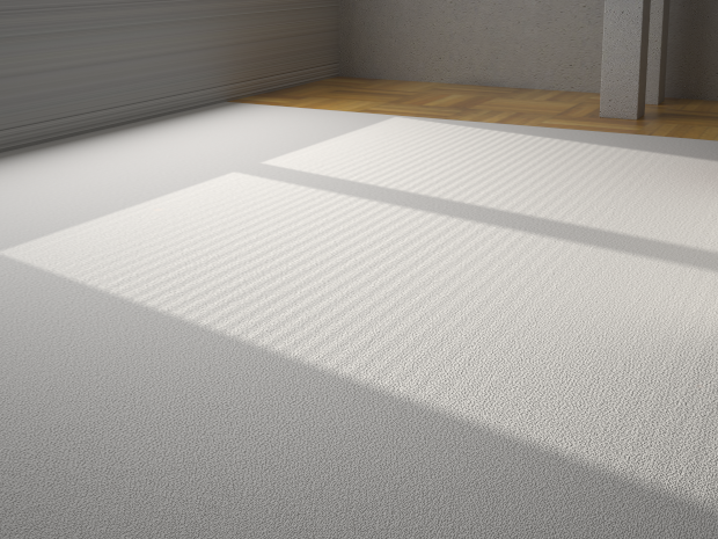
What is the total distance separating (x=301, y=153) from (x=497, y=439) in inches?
105

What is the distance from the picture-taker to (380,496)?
66.1 inches

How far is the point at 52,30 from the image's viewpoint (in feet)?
14.8

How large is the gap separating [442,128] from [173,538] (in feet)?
11.9

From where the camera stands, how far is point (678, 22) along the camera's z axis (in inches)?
232

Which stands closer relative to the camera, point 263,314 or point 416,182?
point 263,314

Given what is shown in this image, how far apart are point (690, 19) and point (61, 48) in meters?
3.56

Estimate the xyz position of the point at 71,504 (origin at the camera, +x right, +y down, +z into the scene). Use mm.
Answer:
(-446, 361, 1670)

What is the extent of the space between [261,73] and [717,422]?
15.1ft

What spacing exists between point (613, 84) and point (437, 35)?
5.53 feet

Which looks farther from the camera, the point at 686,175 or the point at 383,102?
the point at 383,102

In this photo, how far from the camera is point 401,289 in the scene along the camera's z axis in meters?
2.65

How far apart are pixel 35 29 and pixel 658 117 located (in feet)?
10.3

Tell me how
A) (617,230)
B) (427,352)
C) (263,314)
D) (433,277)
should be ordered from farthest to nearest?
1. (617,230)
2. (433,277)
3. (263,314)
4. (427,352)

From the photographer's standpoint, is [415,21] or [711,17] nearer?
[711,17]

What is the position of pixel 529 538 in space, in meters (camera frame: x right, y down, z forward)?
(0.25, 0.39, 1.56)

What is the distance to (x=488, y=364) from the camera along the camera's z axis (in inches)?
85.8

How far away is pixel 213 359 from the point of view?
7.27ft

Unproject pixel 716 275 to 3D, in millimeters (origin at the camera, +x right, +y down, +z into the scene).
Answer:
(965, 17, 2745)

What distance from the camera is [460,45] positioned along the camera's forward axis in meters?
6.54

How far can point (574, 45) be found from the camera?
20.3ft

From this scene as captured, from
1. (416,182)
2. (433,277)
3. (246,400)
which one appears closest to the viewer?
(246,400)

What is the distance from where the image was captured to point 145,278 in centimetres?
274
